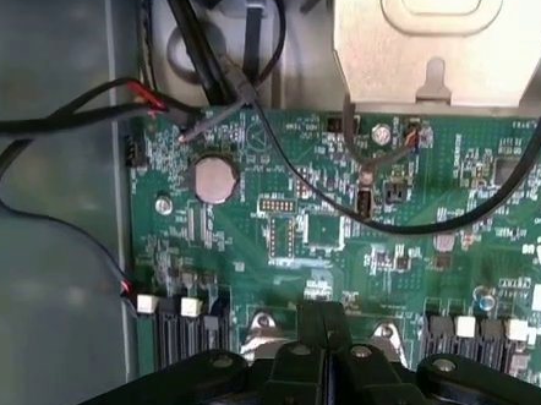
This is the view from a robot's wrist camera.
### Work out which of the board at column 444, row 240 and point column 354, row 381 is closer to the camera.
Point column 354, row 381, it seems.

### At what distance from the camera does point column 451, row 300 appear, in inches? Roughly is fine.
Point column 451, row 300 sits about 8 in away.

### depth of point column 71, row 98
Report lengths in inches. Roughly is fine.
7 in or so.

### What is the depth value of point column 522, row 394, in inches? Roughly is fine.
About 4 in from the camera.

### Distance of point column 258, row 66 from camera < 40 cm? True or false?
true

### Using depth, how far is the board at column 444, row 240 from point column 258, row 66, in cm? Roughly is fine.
The distance is about 11 cm.

